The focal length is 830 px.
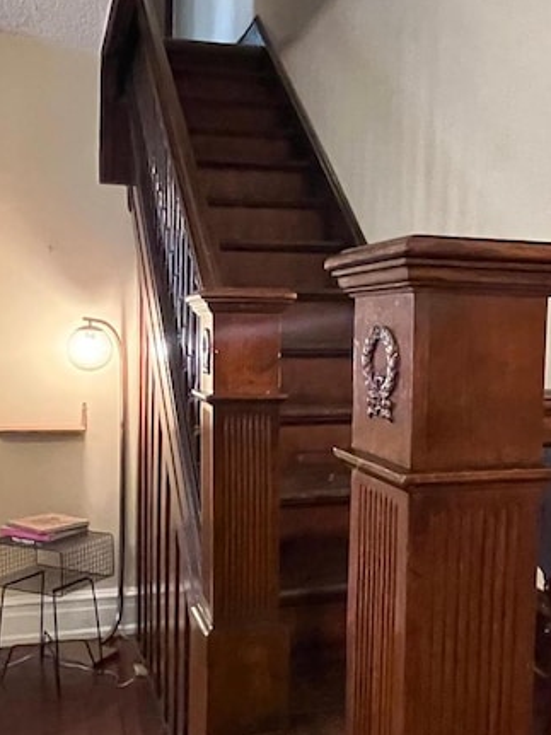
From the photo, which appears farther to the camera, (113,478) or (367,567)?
(113,478)

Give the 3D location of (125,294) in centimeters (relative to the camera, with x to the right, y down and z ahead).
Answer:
(-68, -33, 376)

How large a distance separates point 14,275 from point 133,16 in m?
1.19

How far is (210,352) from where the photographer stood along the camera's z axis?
1.66 m

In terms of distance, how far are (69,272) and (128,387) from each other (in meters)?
0.58

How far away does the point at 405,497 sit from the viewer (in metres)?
0.85

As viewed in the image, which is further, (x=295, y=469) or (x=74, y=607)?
(x=74, y=607)

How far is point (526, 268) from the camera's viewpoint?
85cm

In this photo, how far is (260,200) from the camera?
3255mm

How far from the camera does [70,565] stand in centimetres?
347

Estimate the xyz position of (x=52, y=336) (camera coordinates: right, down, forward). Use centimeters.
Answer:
(-99, -13, 368)

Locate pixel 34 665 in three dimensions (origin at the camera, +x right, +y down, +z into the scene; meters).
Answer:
(-0.99, 1.23, 3.37)

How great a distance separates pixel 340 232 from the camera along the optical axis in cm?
321

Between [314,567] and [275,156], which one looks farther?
[275,156]

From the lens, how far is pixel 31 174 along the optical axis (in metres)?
3.64

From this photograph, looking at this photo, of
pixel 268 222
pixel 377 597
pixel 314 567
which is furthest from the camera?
pixel 268 222

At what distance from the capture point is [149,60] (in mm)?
2970

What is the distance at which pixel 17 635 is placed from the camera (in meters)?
3.57

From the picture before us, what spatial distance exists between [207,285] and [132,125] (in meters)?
1.84

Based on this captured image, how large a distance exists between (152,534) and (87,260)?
1.45 meters

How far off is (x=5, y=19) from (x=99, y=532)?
84.6 inches

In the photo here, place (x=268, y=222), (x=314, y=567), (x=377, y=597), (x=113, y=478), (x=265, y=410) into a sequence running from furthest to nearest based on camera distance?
(x=113, y=478), (x=268, y=222), (x=314, y=567), (x=265, y=410), (x=377, y=597)

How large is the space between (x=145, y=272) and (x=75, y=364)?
0.87 meters
